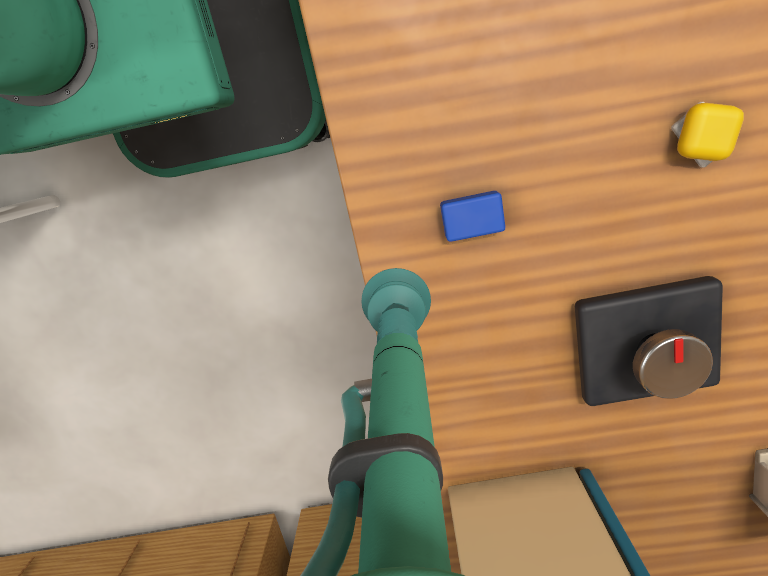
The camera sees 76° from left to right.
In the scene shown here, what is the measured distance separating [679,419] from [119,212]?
1.48 metres

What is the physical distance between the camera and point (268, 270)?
1504 mm

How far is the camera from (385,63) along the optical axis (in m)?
0.46

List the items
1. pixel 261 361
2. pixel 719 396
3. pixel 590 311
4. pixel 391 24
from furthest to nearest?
1. pixel 261 361
2. pixel 719 396
3. pixel 590 311
4. pixel 391 24

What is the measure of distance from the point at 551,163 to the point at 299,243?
1074 millimetres

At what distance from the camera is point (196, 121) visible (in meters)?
1.11

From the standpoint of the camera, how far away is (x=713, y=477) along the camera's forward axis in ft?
2.02

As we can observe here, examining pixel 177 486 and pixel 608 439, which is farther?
pixel 177 486

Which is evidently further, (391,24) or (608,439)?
(608,439)

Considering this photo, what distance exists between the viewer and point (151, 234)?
1468 mm

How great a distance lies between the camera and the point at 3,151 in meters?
0.60

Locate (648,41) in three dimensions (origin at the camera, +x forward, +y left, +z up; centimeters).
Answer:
(45.0, -24.4, 22.8)

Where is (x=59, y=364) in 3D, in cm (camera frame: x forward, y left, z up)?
(161.9, 107.8, -25.4)

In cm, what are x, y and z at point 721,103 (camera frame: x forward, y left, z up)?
(46.8, -32.4, 17.7)

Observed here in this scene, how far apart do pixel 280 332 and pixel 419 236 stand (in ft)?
3.75

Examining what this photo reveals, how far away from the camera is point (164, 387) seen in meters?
1.65

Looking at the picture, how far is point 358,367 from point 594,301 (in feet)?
3.83

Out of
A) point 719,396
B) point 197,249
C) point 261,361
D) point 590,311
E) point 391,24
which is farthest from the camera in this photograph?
point 261,361

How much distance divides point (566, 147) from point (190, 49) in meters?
0.43

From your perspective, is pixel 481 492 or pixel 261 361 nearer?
pixel 481 492

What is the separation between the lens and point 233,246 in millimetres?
1479

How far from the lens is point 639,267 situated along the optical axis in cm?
52.4

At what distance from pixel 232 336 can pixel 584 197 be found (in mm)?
1311
